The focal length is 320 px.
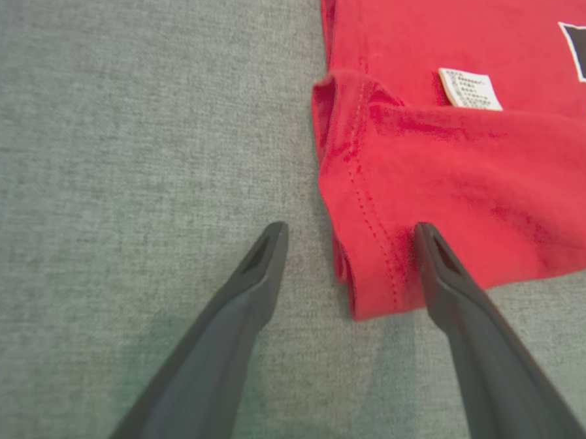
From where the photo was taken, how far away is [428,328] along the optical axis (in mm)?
103

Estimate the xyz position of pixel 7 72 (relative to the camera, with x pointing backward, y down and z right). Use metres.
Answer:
(-0.102, -0.044, -0.084)

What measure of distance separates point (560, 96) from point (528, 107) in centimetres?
2.4

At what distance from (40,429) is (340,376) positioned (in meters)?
0.077

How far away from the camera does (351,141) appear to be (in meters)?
0.110

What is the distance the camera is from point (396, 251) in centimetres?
10.4

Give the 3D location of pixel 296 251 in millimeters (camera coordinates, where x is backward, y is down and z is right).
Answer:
(-102, 10, 1)

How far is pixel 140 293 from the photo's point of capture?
0.094 m

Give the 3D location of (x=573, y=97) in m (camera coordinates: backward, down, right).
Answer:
(-0.136, -0.060, 0.136)

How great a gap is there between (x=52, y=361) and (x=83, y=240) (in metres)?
0.031

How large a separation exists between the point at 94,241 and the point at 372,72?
11.0 cm

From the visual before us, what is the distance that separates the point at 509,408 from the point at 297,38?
0.428ft

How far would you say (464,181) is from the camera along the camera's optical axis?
0.113m

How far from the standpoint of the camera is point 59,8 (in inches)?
4.32

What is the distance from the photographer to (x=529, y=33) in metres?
0.144

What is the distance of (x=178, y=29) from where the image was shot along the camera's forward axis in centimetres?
11.4

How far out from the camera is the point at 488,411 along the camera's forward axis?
5.6 cm

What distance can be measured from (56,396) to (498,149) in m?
0.164
